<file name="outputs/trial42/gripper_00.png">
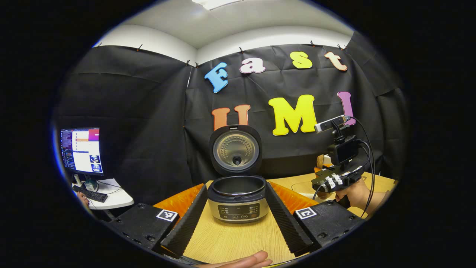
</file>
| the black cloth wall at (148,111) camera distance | 27.9 in |
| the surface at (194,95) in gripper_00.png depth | 40.3 in |
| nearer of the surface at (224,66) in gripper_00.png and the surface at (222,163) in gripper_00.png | the surface at (222,163) in gripper_00.png |
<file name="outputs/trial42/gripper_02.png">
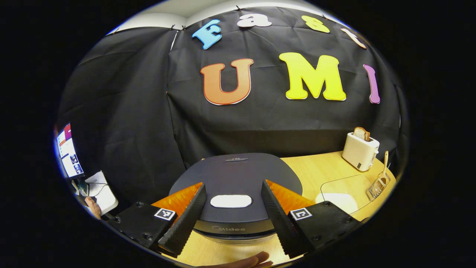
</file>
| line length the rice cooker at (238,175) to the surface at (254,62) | 23.7 in |
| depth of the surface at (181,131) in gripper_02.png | 28.8 in |
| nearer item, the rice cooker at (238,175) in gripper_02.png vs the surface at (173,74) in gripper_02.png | the rice cooker at (238,175) in gripper_02.png |
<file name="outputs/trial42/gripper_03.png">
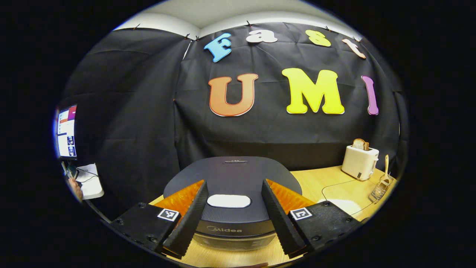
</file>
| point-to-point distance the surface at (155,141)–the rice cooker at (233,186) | 27.7 in |
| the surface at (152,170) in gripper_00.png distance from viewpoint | 26.4 in |
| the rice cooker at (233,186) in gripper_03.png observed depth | 6.2 in |
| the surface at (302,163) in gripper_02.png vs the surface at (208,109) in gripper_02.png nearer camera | the surface at (302,163) in gripper_02.png |
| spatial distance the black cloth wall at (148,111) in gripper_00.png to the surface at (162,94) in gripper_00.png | 8.8 in |
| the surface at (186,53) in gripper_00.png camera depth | 42.4 in |
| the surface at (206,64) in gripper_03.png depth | 28.5 in |
